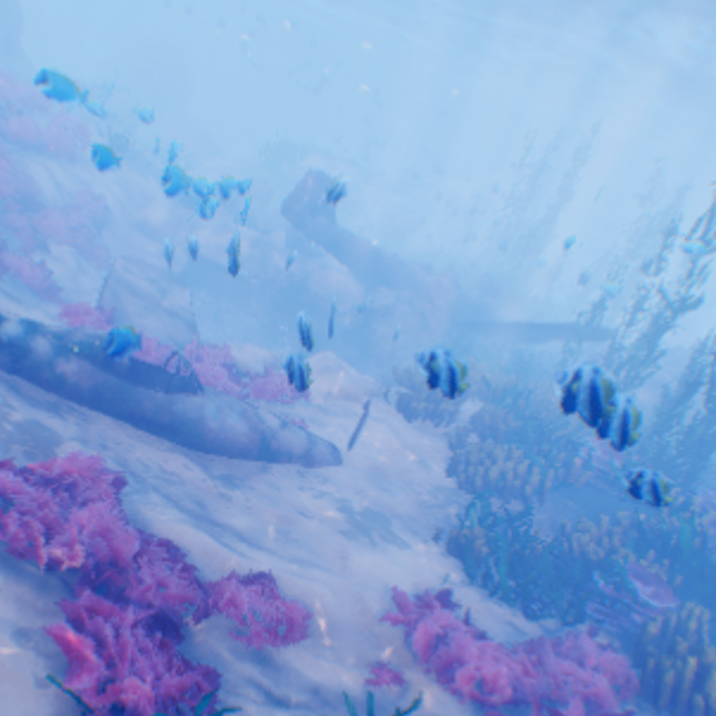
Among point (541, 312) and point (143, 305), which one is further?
point (541, 312)

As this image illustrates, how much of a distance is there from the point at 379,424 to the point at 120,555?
856 centimetres

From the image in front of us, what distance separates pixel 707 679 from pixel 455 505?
212 inches

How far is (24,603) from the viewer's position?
6.53m

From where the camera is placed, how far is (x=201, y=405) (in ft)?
37.9

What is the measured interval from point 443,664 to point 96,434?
5.46 metres

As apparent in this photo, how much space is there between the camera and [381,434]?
49.5ft

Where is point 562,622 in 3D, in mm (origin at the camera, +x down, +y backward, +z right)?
(3946, -11169, 2975)

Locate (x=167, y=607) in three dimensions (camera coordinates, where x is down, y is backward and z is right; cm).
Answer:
(262, -747, -199)

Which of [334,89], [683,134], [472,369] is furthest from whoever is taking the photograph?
[334,89]

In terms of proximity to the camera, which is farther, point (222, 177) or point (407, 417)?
point (407, 417)

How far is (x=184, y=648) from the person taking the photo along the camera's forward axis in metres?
7.17

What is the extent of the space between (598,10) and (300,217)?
748 inches

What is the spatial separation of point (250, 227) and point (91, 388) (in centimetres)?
2120

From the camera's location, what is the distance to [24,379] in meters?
10.1

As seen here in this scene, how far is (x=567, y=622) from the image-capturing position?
11.2 m

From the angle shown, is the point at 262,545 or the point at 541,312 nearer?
the point at 262,545

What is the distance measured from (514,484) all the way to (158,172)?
2170 centimetres

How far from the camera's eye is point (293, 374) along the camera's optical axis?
367 inches

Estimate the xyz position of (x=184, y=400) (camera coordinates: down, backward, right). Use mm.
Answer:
(701, -11402, -2673)

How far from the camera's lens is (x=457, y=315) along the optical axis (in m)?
28.3

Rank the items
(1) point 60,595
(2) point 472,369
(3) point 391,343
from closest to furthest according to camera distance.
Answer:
(1) point 60,595 < (2) point 472,369 < (3) point 391,343

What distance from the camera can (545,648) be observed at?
9.07 metres
